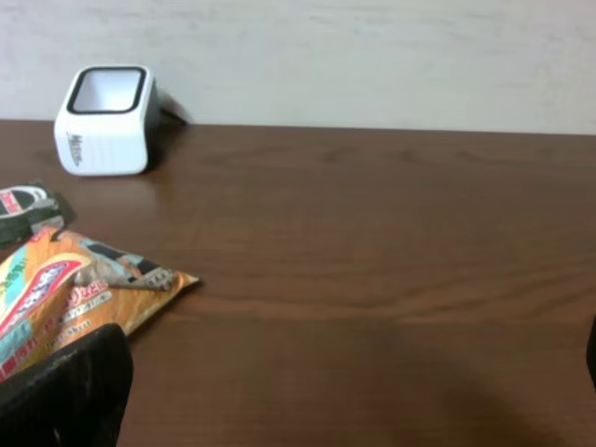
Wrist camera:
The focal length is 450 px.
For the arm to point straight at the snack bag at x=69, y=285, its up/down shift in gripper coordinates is 95mm down.
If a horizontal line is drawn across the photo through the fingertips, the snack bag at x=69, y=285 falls above it.
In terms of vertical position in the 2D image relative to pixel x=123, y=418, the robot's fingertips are further up.
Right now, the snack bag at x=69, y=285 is 255mm from the gripper tips.
